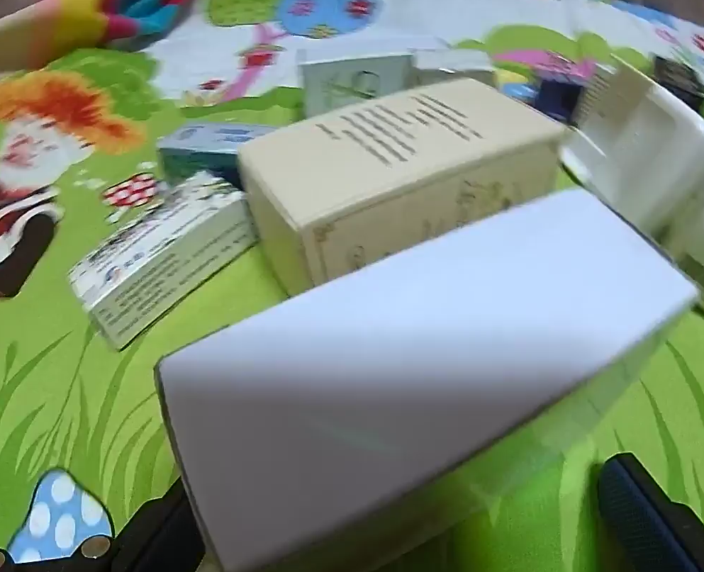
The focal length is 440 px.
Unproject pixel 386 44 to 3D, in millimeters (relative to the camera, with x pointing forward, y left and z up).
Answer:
(222, -15, 138)

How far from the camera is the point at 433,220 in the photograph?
0.120 metres

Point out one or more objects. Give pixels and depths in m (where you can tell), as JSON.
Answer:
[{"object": "green cartoon-print cloth", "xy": [34, 405]}, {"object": "blue-green box", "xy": [205, 149], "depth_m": 0.177}, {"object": "small white printed box", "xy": [168, 256], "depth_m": 0.150}, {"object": "cream box", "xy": [403, 170], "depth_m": 0.111}]

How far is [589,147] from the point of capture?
6.94 inches

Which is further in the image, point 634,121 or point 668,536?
point 634,121

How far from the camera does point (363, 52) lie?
0.215 meters

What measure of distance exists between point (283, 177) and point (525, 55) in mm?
297

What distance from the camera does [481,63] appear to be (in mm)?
185

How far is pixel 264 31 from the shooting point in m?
0.361

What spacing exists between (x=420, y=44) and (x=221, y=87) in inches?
6.69

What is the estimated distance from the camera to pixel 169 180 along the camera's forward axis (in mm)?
198

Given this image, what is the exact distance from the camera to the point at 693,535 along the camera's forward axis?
54 millimetres

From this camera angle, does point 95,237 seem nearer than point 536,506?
No

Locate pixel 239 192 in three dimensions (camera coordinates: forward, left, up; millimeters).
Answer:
(163, 44, 36)

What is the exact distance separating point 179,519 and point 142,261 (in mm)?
94

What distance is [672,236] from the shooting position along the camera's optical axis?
0.129m

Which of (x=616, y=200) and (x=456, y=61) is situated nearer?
(x=616, y=200)

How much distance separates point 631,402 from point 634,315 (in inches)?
2.61
